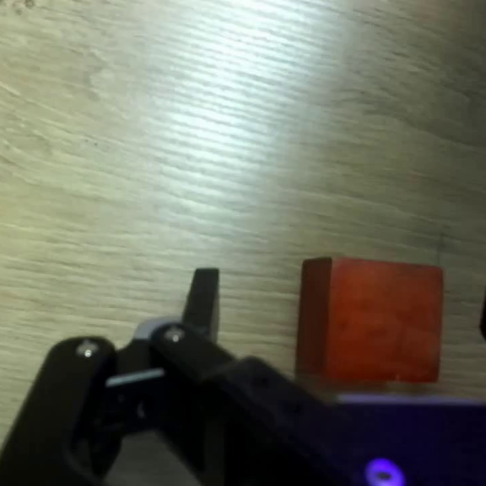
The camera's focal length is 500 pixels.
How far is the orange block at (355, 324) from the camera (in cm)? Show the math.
Actual size: about 5.2 cm
Opposite edges: (298, 322), (441, 329)
Apparent size = sqrt((441 - 298)^2 + (329 - 322)^2) = 143 px
Distance from the camera = focal length * actual size / apparent size = 500 * 5.2 / 143 = 18.2 cm
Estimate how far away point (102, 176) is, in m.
0.20
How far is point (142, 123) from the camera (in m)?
0.20
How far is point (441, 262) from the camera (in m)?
0.21
